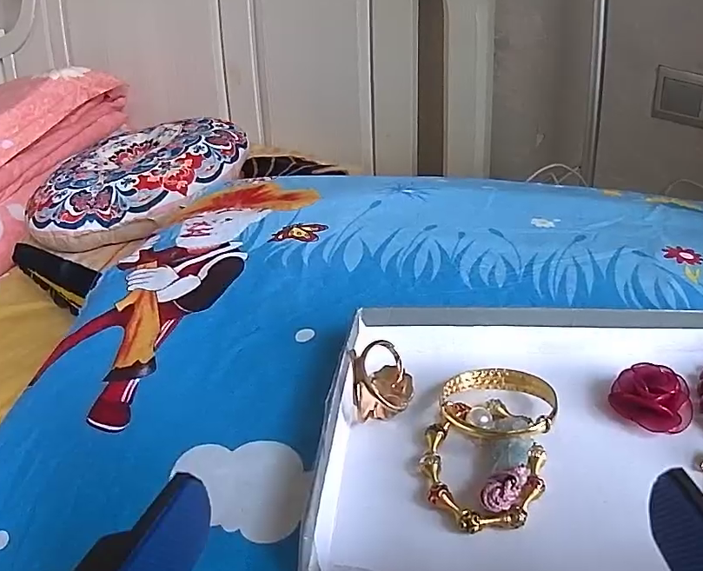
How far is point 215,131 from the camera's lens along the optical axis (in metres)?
0.813

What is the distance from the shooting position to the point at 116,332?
1.218 ft

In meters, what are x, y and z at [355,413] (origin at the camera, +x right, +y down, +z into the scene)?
(0.002, 0.065, 0.268)

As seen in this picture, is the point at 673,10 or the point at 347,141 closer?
the point at 673,10

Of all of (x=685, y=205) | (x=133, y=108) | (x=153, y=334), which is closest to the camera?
(x=153, y=334)

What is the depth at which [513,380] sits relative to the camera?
27.9 centimetres

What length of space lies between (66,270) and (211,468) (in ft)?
1.821

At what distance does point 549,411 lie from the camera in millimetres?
264

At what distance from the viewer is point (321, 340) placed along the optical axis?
1.117 feet

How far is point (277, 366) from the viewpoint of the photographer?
0.323m

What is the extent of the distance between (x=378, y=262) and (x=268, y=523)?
0.234 metres

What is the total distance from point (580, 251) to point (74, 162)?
0.788 meters

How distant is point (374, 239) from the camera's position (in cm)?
44.7

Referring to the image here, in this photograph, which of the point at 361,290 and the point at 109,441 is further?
the point at 361,290

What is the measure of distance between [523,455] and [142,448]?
20.4 centimetres

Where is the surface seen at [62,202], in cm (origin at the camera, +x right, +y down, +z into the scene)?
(-41.8, -12.3, 68.4)

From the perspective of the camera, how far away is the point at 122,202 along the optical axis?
0.675 meters

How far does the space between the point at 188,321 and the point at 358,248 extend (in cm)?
15.0

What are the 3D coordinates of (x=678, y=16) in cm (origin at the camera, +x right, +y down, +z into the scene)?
(47.6, -42.7, 63.3)

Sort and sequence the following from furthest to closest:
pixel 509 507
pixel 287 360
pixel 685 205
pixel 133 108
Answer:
pixel 133 108 > pixel 685 205 > pixel 287 360 > pixel 509 507

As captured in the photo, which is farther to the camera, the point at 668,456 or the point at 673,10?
the point at 673,10

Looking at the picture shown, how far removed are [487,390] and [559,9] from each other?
703mm

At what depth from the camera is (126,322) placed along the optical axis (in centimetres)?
38.2
